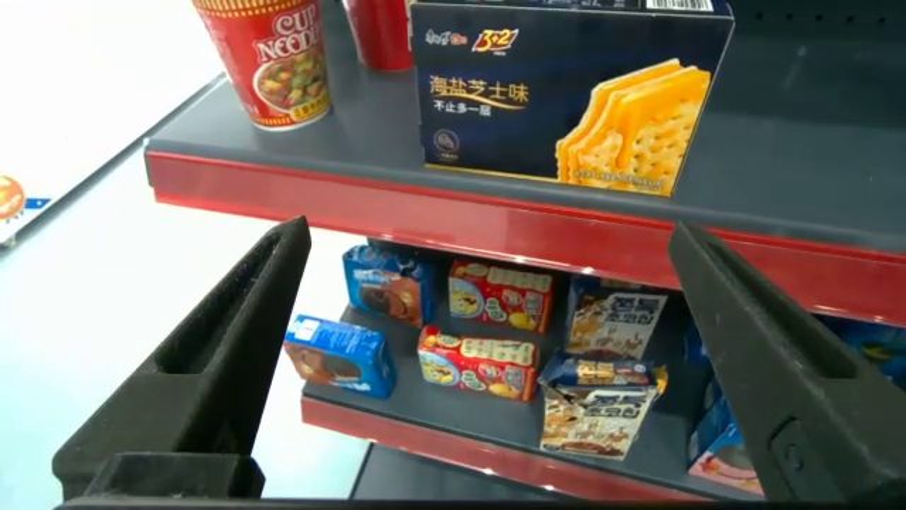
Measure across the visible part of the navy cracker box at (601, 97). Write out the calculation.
Physical size ≈ 15.4 cm
Edges: (419, 97), (705, 97)
Size in the image = 705 − 419 = 286 px
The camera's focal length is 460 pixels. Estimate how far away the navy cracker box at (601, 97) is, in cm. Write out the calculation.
Distance = focal length × physical size / size in the image = 460 × 15.4 / 286 = 24.8 cm
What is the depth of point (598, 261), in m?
0.287
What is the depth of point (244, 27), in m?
0.287
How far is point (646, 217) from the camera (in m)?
0.271
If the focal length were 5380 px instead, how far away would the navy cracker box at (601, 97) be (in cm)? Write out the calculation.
Distance = focal length × physical size / size in the image = 5380 × 15.4 / 286 = 289.7 cm
